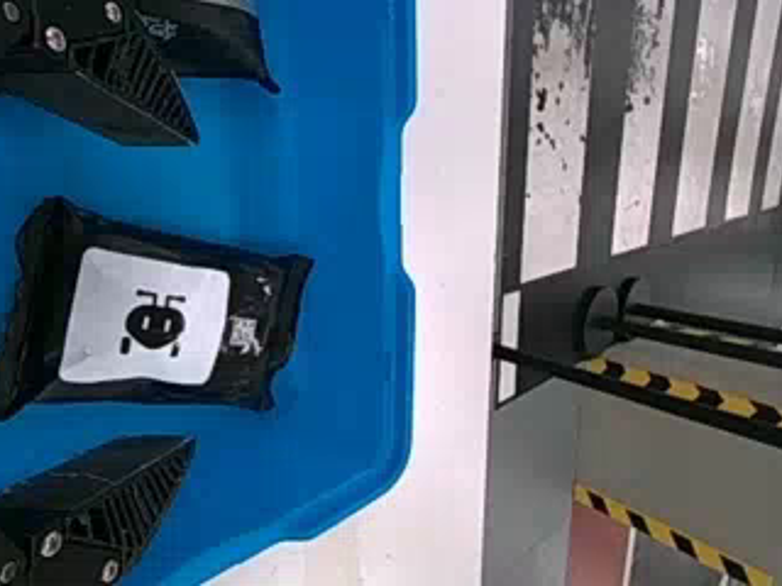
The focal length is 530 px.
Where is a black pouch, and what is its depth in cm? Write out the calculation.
Location: (155, 318)
Edges: (14, 307), (275, 370)
Apparent size = sqrt((275 - 14)^2 + (370 - 307)^2) = 268 px
True size: about 12.3 cm
Depth = focal length * true size / apparent size = 530 * 12.3 / 268 = 24.3 cm
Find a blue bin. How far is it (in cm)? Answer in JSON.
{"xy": [284, 186], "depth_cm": 29.5}
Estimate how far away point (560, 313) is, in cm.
215.8
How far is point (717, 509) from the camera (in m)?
2.061
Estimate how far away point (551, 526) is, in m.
2.441
